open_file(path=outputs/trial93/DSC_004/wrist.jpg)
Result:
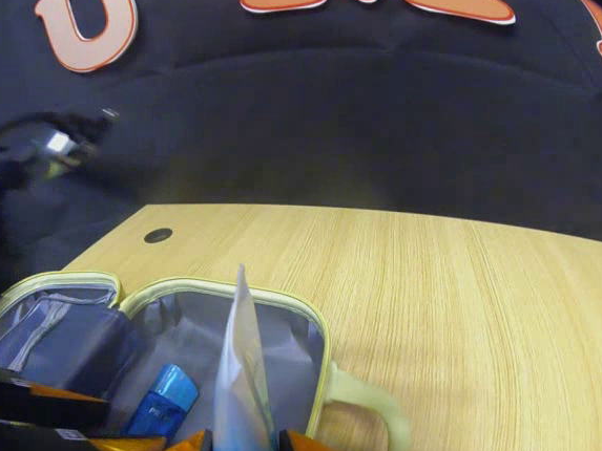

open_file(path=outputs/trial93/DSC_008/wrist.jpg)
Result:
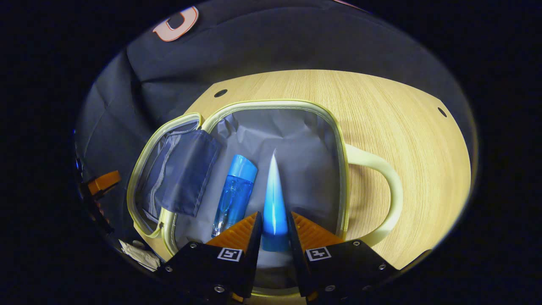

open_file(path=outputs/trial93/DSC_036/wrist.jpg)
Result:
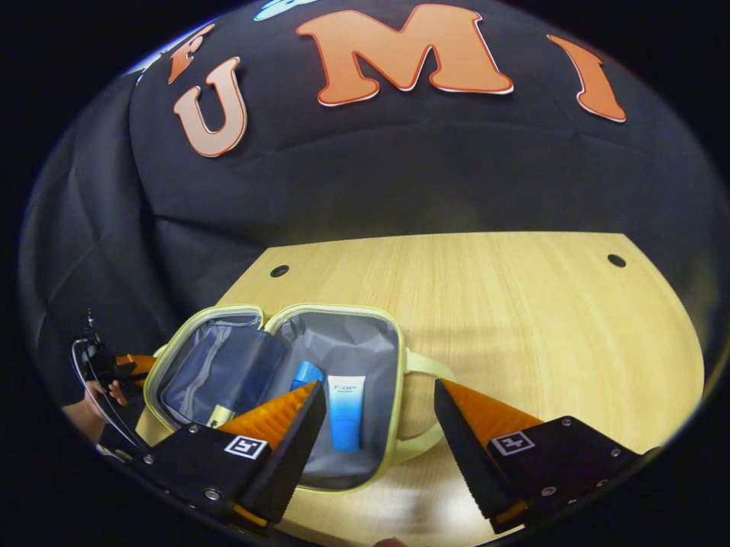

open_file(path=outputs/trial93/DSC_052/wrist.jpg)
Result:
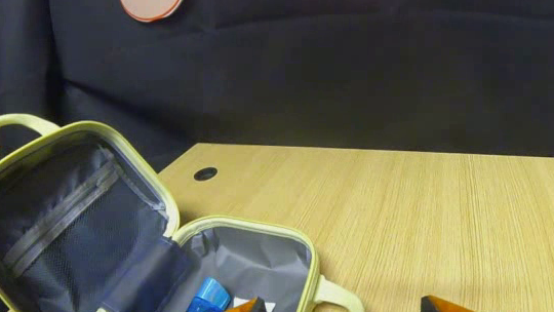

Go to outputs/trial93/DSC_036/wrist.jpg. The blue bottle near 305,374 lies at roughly 29.3cm from the camera.
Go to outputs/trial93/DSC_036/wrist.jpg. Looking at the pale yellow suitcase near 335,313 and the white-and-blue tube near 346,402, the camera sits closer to the white-and-blue tube.
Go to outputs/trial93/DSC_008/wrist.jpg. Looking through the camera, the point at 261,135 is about 23.7cm away.
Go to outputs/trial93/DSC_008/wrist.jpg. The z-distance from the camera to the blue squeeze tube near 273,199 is 14.8cm.
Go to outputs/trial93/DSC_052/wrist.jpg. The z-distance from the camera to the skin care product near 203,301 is 34.3cm.
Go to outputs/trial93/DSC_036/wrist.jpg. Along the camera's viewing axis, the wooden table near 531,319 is 32.1cm out.
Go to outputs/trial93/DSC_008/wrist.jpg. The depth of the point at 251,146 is 23.3cm.
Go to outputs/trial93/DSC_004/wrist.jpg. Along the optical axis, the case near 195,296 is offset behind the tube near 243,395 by 21.5cm.
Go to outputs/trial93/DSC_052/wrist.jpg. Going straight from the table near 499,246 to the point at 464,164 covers 22.9cm.
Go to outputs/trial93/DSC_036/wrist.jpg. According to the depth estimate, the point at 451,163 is 41.6cm from the camera.
